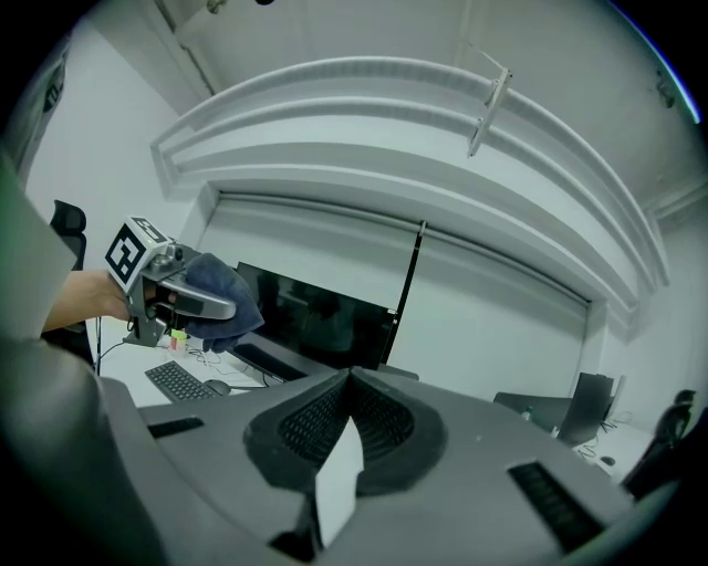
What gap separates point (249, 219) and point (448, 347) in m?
1.608

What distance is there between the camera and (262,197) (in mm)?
1099

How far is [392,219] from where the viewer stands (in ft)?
3.105

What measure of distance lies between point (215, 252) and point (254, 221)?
436mm

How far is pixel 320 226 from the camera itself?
1.034 metres

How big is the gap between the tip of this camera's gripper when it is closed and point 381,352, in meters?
0.413

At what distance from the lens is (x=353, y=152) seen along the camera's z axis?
78.8cm

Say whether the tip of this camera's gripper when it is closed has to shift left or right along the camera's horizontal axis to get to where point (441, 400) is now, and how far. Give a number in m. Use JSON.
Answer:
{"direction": "right", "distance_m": 0.047}

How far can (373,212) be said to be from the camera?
0.969m

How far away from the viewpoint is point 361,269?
3.146 feet

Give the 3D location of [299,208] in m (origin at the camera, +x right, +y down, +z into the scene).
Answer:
(-0.383, -0.537, 1.077)

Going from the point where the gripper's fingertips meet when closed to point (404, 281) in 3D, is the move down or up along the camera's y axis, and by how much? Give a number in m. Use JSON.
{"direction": "up", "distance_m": 0.075}

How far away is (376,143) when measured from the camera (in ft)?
2.388

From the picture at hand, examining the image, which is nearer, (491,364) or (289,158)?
(491,364)

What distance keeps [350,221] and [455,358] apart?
1.026 m

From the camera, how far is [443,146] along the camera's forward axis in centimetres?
67.6

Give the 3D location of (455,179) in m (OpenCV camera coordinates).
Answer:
(0.542, -0.568, 0.732)

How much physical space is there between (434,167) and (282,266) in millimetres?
1051

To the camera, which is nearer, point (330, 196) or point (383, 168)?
point (383, 168)

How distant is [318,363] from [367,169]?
101.8 centimetres

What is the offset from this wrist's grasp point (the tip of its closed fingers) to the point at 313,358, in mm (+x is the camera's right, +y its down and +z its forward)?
(-122, 181, 393)

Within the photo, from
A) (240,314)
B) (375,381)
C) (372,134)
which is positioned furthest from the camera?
(372,134)

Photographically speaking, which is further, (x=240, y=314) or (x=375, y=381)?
(x=240, y=314)

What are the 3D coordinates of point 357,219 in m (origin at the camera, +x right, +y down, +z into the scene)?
(0.023, -0.415, 1.012)

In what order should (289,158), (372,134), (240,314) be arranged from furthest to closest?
(289,158) > (372,134) > (240,314)

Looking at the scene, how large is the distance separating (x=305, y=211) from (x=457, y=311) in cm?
114.0

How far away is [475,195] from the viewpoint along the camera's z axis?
0.755 m
